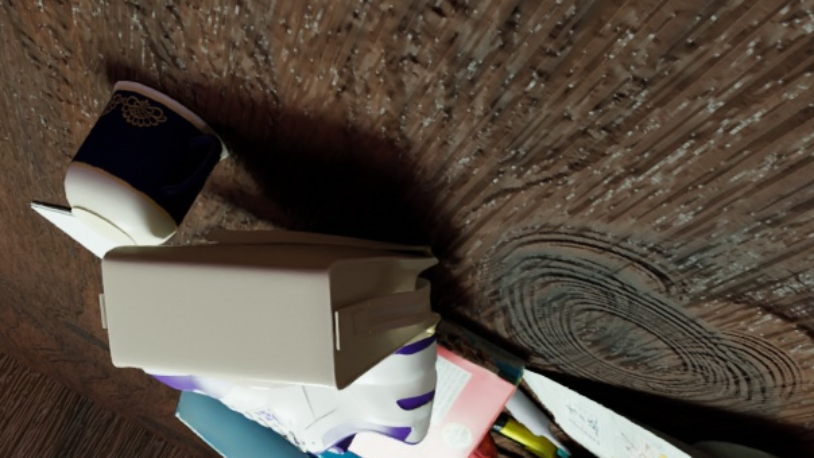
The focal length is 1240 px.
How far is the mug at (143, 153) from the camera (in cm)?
82.7
